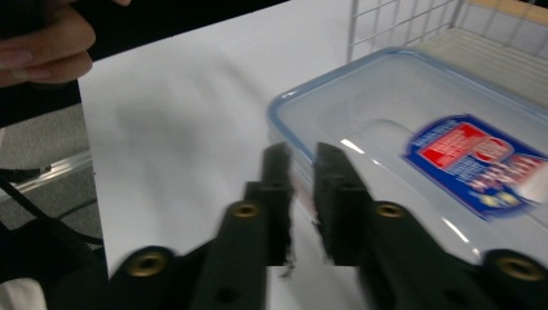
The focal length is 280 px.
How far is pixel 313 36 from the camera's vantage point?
354mm

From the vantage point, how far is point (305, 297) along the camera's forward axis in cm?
15.9

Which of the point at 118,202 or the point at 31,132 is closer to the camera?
the point at 118,202

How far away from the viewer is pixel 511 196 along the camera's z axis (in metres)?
0.112

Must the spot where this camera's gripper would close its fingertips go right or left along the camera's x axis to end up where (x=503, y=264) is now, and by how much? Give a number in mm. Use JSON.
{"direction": "right", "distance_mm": 36}

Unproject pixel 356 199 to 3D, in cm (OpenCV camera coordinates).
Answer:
(2.2, 1.2, 7.5)

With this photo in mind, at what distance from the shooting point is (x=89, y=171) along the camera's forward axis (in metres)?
1.196

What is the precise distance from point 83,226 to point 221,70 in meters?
1.023

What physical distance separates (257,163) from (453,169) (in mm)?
138

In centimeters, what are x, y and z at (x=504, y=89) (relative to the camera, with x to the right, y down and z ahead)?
(19.9, -5.6, 24.0)

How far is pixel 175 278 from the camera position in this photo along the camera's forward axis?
5.6cm

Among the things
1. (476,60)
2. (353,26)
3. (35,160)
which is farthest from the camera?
(35,160)

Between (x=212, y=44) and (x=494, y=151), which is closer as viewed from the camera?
(x=494, y=151)

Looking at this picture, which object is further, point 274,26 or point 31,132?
point 31,132

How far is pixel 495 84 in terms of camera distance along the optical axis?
9.65 inches

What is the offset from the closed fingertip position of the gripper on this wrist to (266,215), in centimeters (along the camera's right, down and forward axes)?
(-1.1, 0.9, -4.1)

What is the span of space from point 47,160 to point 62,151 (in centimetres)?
6.9

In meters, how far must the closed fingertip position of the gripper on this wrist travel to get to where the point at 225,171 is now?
0.122

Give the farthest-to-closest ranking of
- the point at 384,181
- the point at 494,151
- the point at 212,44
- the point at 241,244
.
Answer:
the point at 212,44, the point at 384,181, the point at 494,151, the point at 241,244

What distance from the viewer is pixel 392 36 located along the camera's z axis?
332mm

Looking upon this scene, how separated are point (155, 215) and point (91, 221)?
3.431 ft

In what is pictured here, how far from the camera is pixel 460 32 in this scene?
0.306 metres

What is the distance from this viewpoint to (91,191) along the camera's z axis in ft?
3.684

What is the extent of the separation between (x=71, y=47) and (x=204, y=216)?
136mm

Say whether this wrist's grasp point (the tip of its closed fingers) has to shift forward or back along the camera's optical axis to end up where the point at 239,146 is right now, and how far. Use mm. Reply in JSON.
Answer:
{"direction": "forward", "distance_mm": 128}

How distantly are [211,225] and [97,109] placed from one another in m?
0.199

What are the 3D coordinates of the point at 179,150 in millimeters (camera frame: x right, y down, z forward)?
(-82, -4, 244)
